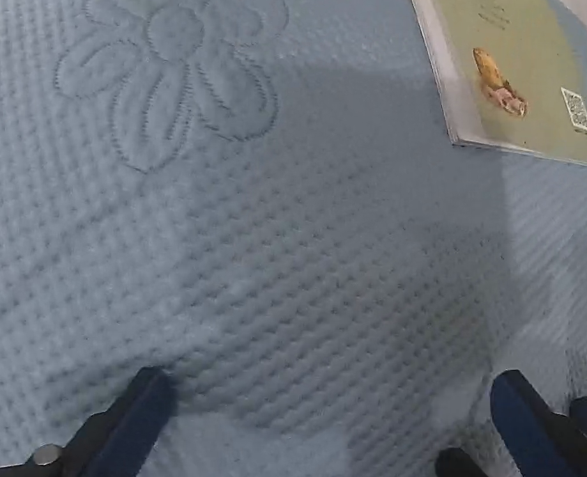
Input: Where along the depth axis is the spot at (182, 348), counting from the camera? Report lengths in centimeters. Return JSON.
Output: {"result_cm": 13.1}
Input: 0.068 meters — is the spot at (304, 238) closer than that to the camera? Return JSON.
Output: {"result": false}
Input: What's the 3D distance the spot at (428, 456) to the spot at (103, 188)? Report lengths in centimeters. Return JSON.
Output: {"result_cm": 17.8}
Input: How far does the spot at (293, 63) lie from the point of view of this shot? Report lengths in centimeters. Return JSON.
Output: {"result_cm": 16.8}
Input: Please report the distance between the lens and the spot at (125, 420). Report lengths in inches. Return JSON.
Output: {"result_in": 3.6}
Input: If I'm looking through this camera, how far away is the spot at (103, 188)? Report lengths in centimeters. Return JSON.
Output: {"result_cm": 13.2}
